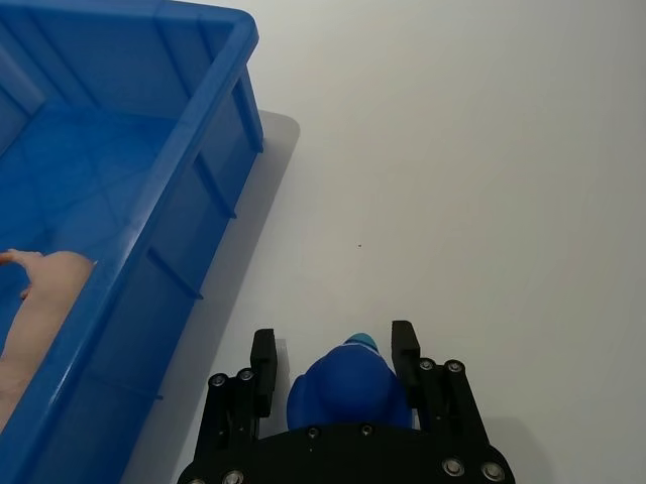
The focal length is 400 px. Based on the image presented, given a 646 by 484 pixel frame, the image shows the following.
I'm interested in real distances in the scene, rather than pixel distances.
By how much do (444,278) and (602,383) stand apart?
0.075m

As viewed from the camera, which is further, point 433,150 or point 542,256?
point 433,150

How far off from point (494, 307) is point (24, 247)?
23.9 centimetres

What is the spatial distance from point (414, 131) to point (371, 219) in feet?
0.213

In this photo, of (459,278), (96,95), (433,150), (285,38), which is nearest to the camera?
(459,278)

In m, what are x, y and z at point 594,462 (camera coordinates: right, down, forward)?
(0.104, 0.084, 0.150)

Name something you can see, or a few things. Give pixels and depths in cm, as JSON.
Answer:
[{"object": "blue doll", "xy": [348, 388], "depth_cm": 13.9}]

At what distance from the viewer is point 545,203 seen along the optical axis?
0.204 m

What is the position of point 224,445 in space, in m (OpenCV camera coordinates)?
(-0.029, 0.062, 0.121)

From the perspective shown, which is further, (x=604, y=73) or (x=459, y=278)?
(x=604, y=73)

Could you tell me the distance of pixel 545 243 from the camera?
193mm

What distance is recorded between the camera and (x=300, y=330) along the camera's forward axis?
0.182 meters

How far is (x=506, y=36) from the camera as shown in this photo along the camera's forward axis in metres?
0.262

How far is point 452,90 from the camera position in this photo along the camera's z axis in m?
0.245

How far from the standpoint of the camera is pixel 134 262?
128mm

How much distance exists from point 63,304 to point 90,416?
2.07 inches

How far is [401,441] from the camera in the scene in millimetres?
106

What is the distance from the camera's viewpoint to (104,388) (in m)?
0.131
